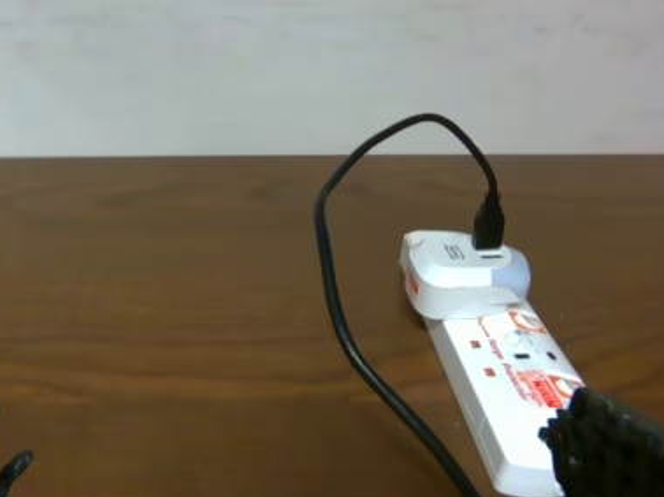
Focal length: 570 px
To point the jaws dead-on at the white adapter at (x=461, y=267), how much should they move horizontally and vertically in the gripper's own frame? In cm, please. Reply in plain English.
The sideways and vertical offset from the gripper's axis to the white adapter at (x=461, y=267) is 11.7 centimetres right and 8.2 centimetres down.
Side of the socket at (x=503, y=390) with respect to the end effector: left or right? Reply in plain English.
Relative to the end effector, the socket at (x=503, y=390) falls on the right.
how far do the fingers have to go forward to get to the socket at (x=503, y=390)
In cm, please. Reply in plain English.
The gripper's remaining advance to be level with the socket at (x=503, y=390) is 16.6 centimetres.
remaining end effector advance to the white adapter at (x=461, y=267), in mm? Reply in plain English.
The fingertips would come level with the white adapter at (x=461, y=267) after a forward move of 229 millimetres.
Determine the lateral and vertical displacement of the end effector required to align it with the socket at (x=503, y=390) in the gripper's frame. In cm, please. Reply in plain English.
To line the gripper up with the socket at (x=503, y=390) in its own frame, it should move 12.5 centimetres right and 12.1 centimetres down.
